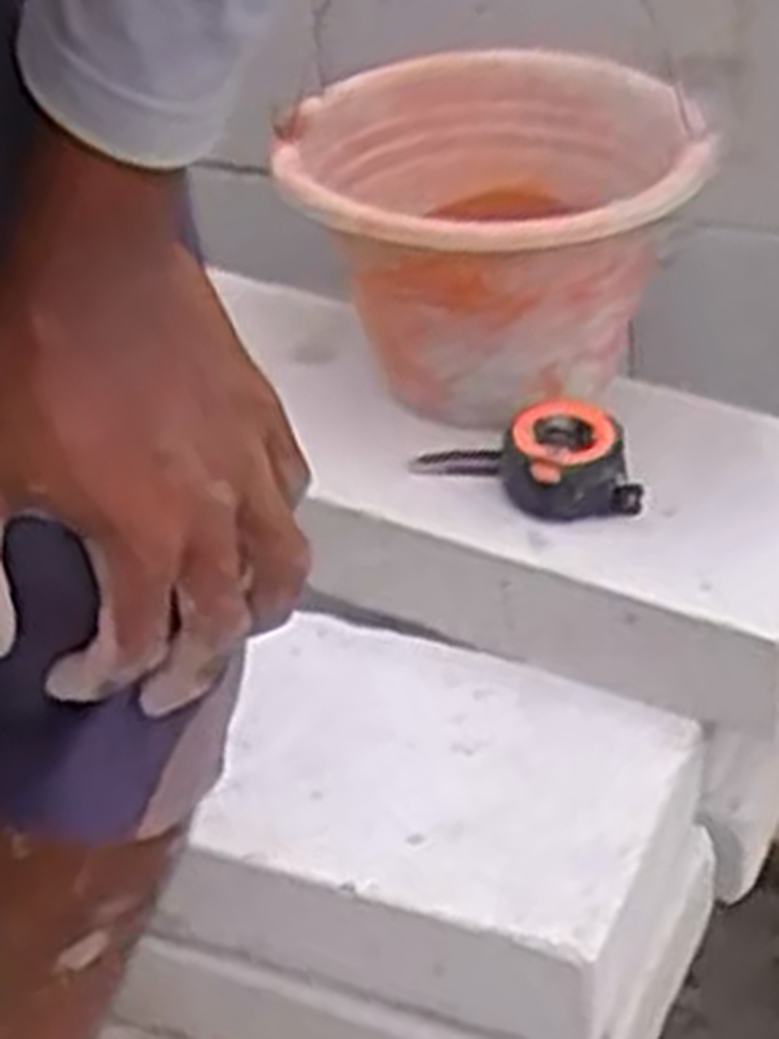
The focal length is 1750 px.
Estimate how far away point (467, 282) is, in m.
1.009
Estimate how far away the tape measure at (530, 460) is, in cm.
99.5
